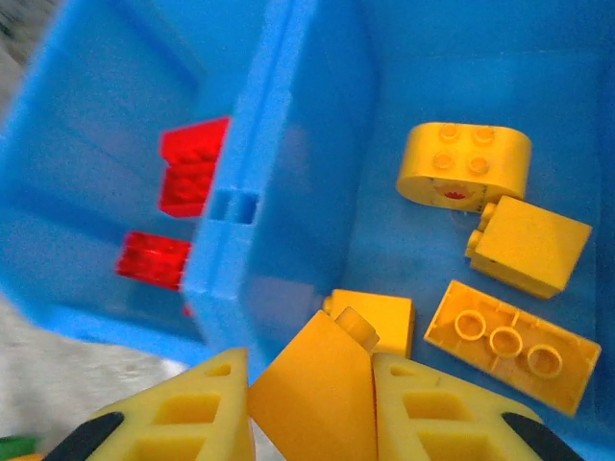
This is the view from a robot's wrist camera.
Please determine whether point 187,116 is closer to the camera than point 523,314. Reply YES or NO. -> NO
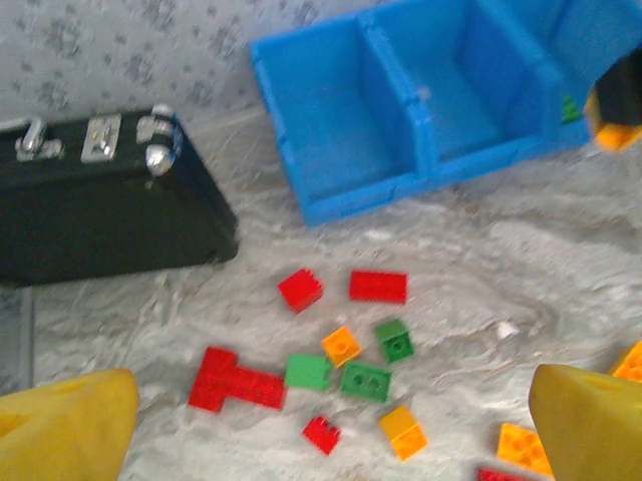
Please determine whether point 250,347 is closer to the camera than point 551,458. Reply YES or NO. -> NO
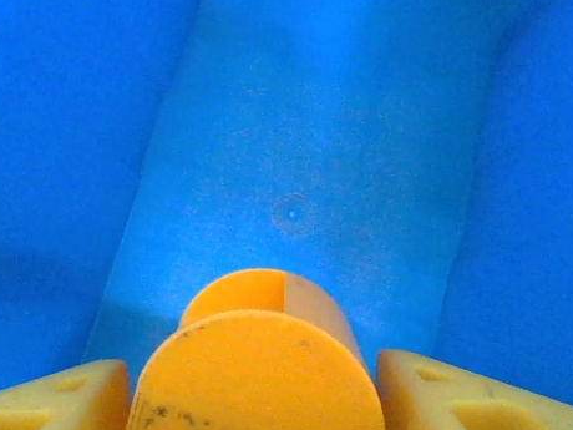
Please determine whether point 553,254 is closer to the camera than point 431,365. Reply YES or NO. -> NO
